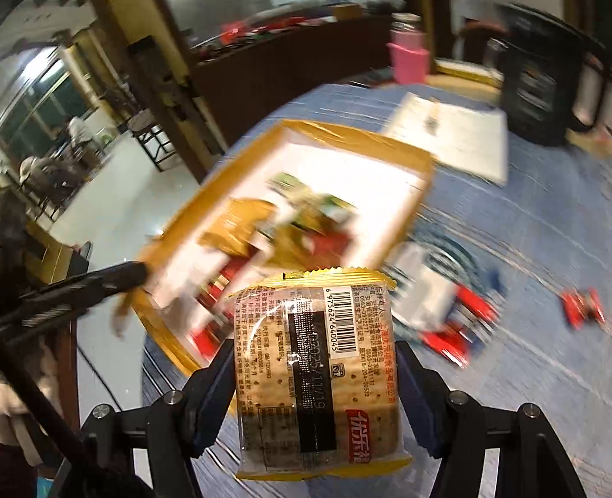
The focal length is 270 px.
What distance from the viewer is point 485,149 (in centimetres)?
29.3

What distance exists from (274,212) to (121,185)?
2940mm

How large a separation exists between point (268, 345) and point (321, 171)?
0.906 feet

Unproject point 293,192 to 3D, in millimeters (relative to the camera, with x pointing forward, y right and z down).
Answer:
(310, -15, -66)

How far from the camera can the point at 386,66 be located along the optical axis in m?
1.223

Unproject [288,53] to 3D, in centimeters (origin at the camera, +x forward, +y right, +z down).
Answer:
(103.5, -9.4, -94.2)

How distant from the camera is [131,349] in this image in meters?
1.198

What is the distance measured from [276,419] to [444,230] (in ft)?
0.780

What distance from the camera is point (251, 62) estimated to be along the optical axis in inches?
39.66

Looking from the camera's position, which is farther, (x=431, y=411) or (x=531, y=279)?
(x=531, y=279)

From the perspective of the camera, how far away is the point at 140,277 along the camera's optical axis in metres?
0.179

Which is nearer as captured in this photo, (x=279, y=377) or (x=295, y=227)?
(x=279, y=377)

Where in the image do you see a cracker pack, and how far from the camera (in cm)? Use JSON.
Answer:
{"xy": [319, 372], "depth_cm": 9.5}

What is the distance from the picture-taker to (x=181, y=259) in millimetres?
308

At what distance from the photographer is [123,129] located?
3751 millimetres

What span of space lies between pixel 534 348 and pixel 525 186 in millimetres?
213

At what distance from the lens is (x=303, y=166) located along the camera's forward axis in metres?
0.351

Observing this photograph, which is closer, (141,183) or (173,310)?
(173,310)
